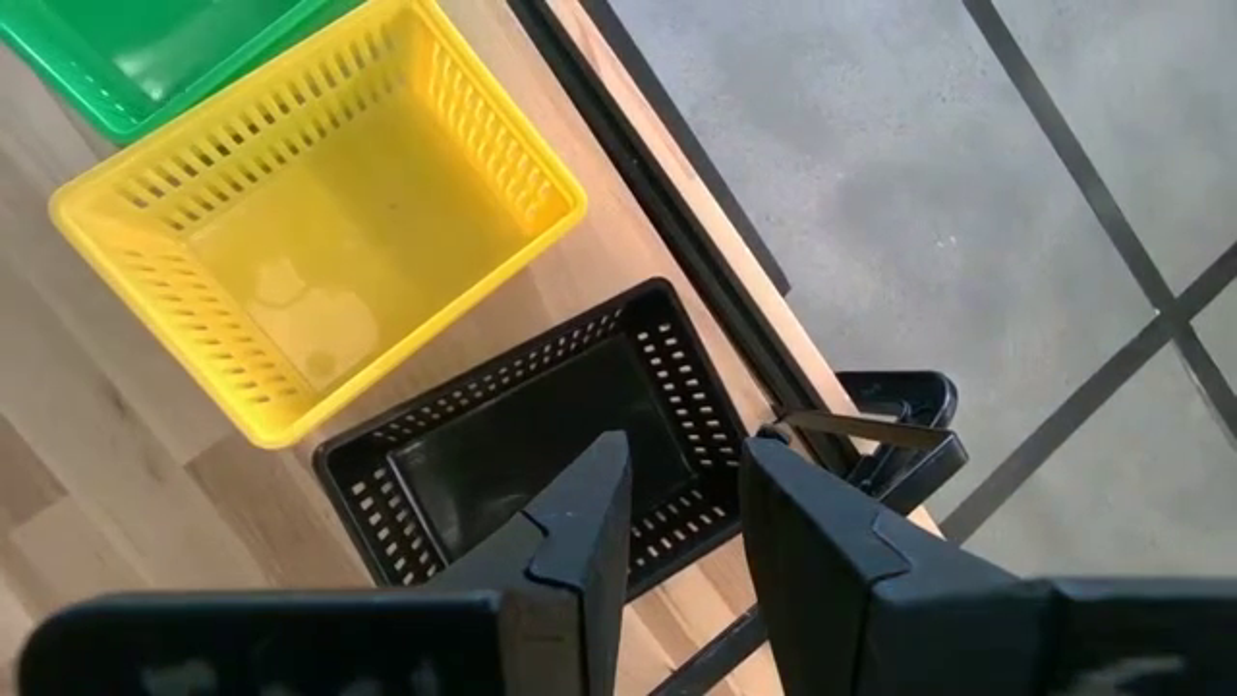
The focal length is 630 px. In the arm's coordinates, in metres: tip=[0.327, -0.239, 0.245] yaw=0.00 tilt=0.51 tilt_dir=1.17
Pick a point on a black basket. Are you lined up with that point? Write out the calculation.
Black basket: at (457, 455)
Going straight down, the gripper lands at: (560, 429)
Error right in the image: about -0.050 m
Error up in the image: about -0.012 m
Image right, in the arm's axes = (cos(yaw), sin(yaw)) = (cos(0.00), sin(0.00)) = (1.000, 0.000)
Image up, in the arm's axes = (-sin(yaw), cos(yaw)) = (0.000, 1.000)
Move = error right * image right + error up * image up = -0.050 * (1.000, 0.000) + (-0.012) * (0.000, 1.000) = (-0.050, -0.012) m
Goal = tip + move = (0.327, -0.239) + (-0.050, -0.012) = (0.277, -0.251) m
Length of the move = sqrt((-0.050)^2 + (-0.012)^2) = 0.051 m
Lined up (within 0.02 m)? 0.051 >= 0.02, so no
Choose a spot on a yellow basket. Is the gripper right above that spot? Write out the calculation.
Yellow basket: at (333, 205)
Going straight down, the gripper lands at: (560, 429)
Error right in the image: about -0.110 m
Error up in the image: about 0.105 m
Image right, in the arm's axes = (cos(yaw), sin(yaw)) = (cos(0.00), sin(0.00)) = (1.000, 0.000)
Image up, in the arm's axes = (-sin(yaw), cos(yaw)) = (0.000, 1.000)
Move = error right * image right + error up * image up = -0.110 * (1.000, 0.000) + 0.105 * (0.000, 1.000) = (-0.110, 0.105) m
Goal = tip + move = (0.327, -0.239) + (-0.110, 0.105) = (0.217, -0.134) m
Length of the move = sqrt((-0.110)^2 + 0.105^2) = 0.152 m
Lined up (within 0.02 m)? 0.152 >= 0.02, so no
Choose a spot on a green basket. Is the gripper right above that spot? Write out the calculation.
Green basket: at (136, 57)
Going straight down, the gripper lands at: (560, 429)
Error right in the image: about -0.202 m
Error up in the image: about 0.173 m
Image right, in the arm's axes = (cos(yaw), sin(yaw)) = (cos(0.00), sin(0.00)) = (1.000, 0.000)
Image up, in the arm's axes = (-sin(yaw), cos(yaw)) = (0.000, 1.000)
Move = error right * image right + error up * image up = -0.202 * (1.000, 0.000) + 0.173 * (0.000, 1.000) = (-0.202, 0.173) m
Goal = tip + move = (0.327, -0.239) + (-0.202, 0.173) = (0.125, -0.066) m
Length of the move = sqrt((-0.202)^2 + 0.173^2) = 0.266 m
Lined up (within 0.02 m)? 0.266 >= 0.02, so no
